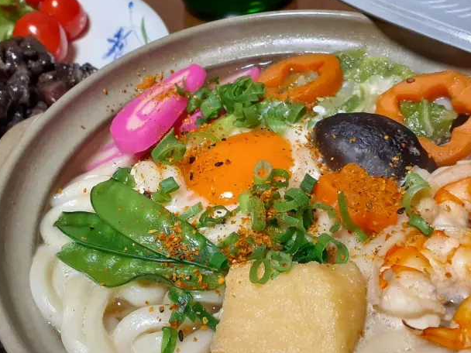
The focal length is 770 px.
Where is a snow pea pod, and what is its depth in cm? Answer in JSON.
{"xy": [135, 269], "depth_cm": 28.6}
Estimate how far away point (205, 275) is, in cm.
28.2
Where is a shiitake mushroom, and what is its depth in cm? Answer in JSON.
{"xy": [370, 145], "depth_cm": 30.0}
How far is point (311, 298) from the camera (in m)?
0.250
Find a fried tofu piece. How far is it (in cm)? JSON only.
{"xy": [286, 338], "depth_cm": 24.8}
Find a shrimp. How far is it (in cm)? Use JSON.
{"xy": [450, 286], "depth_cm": 25.7}
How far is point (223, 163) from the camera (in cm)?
31.7
